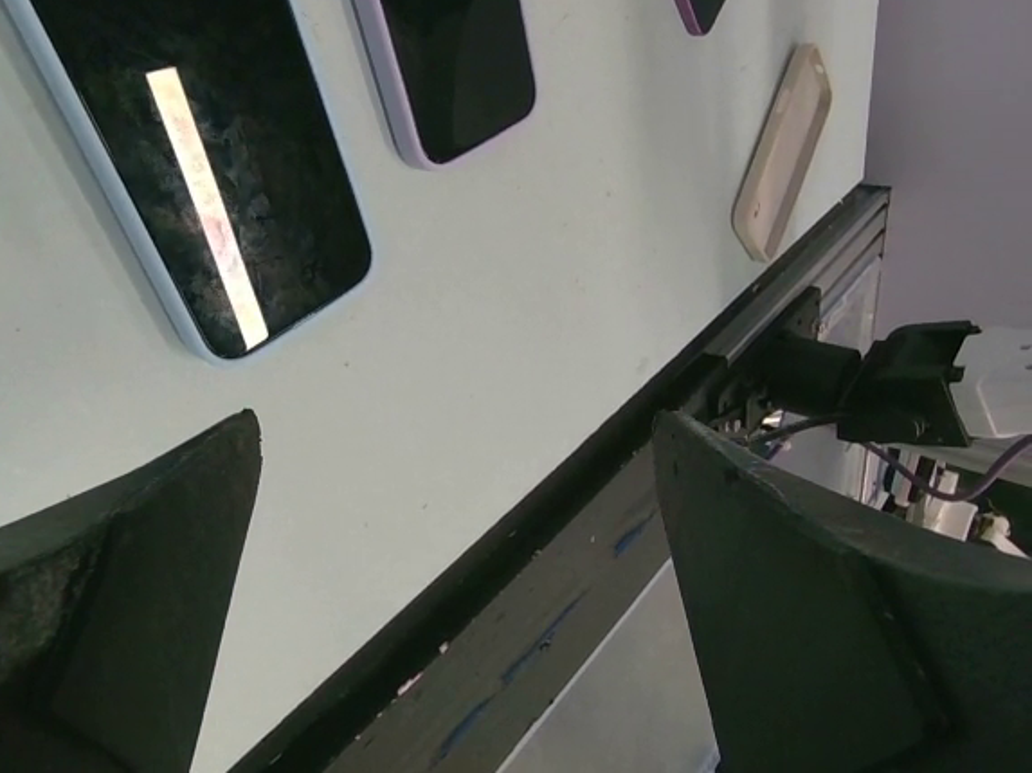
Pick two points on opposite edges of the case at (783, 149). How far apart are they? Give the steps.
Real size: about 15.9 cm
Edge pixels: (746, 251), (819, 53)
Size in the image = sqrt((819 - 746)^2 + (251 - 53)^2) = 211 px
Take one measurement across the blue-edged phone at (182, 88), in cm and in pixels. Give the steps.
Real size: about 7.3 cm
Edge pixels: (80, 143), (296, 28)
Size in the image = sqrt((296 - 80)^2 + (143 - 28)^2) = 245 px
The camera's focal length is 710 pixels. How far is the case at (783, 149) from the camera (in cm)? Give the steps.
Depth = focal length * real size / size in the image = 710 * 15.9 / 211 = 53.5 cm
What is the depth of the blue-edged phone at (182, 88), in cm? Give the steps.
Depth = focal length * real size / size in the image = 710 * 7.3 / 245 = 21.2 cm
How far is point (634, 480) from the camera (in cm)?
46.8
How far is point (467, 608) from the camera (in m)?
0.370
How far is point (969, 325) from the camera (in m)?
0.483
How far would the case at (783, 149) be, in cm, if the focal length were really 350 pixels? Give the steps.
Depth = focal length * real size / size in the image = 350 * 15.9 / 211 = 26.4 cm
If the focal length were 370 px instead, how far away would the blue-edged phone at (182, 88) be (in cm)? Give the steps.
Depth = focal length * real size / size in the image = 370 * 7.3 / 245 = 11.0 cm
